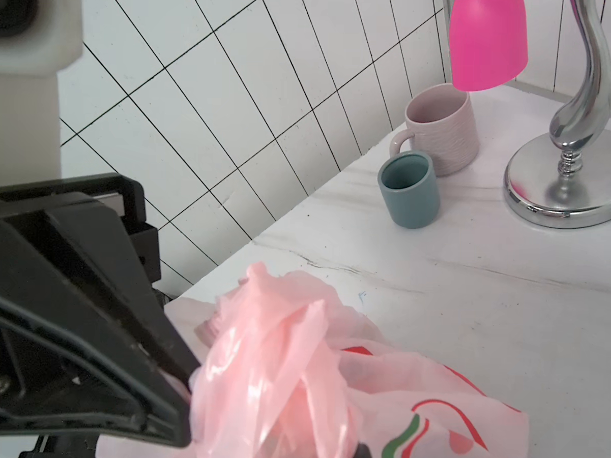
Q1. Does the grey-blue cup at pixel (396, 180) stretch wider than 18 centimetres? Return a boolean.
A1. False

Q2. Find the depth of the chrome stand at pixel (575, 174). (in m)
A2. I'd say 0.411 metres.

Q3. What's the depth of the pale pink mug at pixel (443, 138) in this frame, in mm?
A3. Somewhere near 475 millimetres.

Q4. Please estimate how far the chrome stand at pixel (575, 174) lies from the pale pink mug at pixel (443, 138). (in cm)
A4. roughly 16.8 centimetres

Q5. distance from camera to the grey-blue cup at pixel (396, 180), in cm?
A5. 48.2 centimetres from the camera.

